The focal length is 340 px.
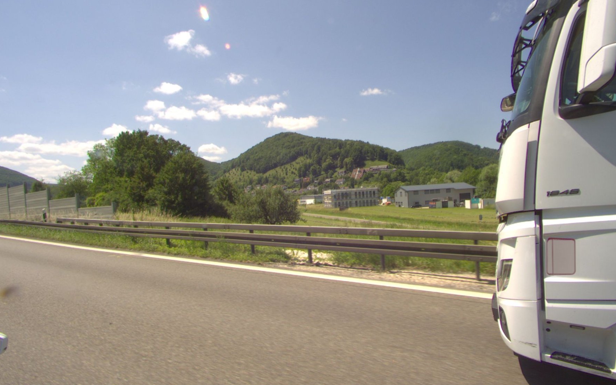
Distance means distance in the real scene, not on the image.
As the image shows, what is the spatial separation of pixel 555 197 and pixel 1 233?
2498 centimetres

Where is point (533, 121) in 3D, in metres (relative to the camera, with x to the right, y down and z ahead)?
(2.16, -0.65, 3.28)

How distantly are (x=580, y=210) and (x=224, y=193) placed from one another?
73.9 m

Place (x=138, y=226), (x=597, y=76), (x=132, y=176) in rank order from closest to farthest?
(x=597, y=76) < (x=138, y=226) < (x=132, y=176)

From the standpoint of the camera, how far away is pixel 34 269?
815 cm

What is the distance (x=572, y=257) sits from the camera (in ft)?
8.26

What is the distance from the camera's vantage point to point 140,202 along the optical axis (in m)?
55.4

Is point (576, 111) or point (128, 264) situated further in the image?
point (128, 264)

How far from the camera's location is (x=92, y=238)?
13800mm

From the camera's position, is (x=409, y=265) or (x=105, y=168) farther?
(x=105, y=168)

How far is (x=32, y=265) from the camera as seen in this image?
28.8 ft

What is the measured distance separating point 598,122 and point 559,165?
0.37m

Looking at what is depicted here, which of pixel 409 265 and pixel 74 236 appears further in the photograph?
pixel 74 236

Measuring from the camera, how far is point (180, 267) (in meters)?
8.34

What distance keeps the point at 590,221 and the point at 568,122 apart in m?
0.73

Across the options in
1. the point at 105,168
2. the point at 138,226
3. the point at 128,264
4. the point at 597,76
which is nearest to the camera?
the point at 597,76

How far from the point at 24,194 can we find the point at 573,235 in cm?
3159

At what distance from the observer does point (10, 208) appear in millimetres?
26973

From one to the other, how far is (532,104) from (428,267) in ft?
15.0

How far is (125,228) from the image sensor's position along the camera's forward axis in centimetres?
1303

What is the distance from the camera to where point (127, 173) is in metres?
63.2

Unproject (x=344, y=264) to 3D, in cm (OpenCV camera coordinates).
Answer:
(93, 180, 881)

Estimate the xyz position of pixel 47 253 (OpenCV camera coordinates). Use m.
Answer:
(-8.46, 1.91, 11.02)
